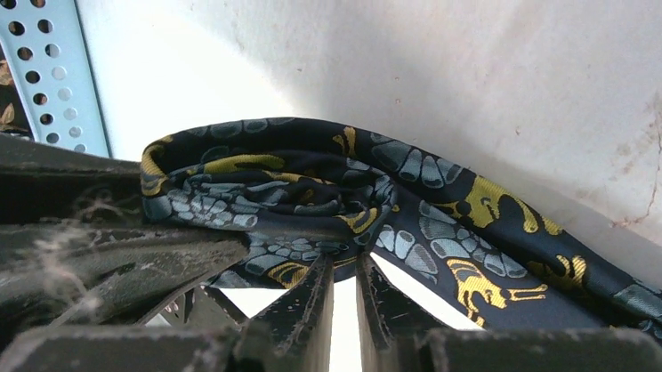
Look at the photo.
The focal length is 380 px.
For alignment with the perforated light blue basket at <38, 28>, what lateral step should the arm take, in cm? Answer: Just about 19.3 cm left.
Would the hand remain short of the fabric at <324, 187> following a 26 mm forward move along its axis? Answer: No
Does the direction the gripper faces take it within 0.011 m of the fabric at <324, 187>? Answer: No
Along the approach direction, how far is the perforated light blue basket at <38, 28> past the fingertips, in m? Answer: Still 0.162 m.
